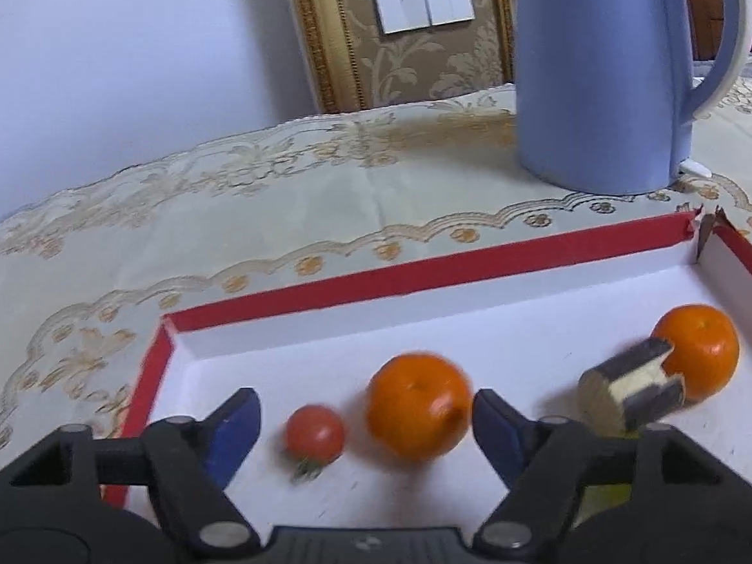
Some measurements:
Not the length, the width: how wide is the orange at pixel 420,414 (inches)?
Approximately 1.7 inches.
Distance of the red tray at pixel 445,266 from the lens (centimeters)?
Approximately 23.9 centimeters.
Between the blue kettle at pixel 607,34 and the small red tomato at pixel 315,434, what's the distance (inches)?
Approximately 11.6 inches.
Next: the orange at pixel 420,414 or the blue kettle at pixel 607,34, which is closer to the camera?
The orange.
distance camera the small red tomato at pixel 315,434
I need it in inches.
Approximately 7.2 inches.
